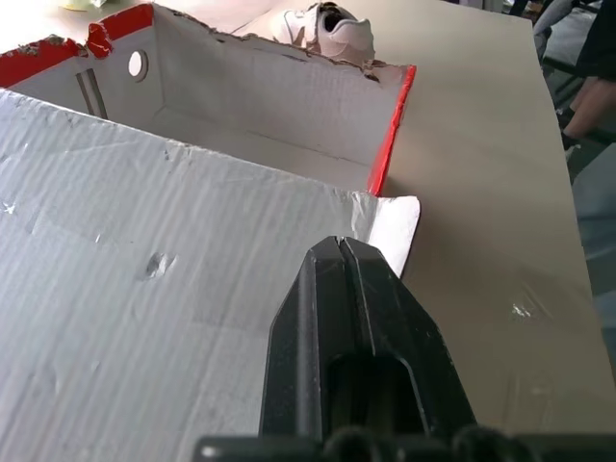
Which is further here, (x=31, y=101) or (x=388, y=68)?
(x=388, y=68)

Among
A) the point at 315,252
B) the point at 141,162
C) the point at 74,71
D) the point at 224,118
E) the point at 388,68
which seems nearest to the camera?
the point at 315,252

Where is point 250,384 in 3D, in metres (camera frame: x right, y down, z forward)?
(-0.014, 0.038, 0.095)

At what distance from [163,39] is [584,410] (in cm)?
29.6

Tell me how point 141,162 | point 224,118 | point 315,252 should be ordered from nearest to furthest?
point 315,252
point 141,162
point 224,118

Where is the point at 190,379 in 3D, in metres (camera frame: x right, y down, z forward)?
(-0.029, 0.037, 0.095)

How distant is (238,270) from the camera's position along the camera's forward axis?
0.347ft

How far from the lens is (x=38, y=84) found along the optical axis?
158mm

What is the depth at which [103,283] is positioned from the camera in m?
0.10

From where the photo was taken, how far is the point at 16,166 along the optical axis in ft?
0.38

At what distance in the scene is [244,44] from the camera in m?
0.22

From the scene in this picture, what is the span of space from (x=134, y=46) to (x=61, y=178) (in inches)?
4.78

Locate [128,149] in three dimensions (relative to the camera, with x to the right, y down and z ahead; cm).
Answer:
(-5.6, -2.6, 11.8)

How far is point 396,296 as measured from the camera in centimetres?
6.8

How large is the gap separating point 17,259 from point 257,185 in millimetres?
70

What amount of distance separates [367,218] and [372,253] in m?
0.03

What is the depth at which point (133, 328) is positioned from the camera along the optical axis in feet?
0.32

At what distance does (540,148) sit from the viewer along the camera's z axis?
343 millimetres

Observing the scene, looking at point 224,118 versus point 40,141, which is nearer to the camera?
point 40,141

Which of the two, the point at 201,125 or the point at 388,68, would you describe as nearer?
the point at 388,68

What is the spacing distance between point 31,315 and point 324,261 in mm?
80

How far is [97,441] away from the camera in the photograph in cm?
9.0
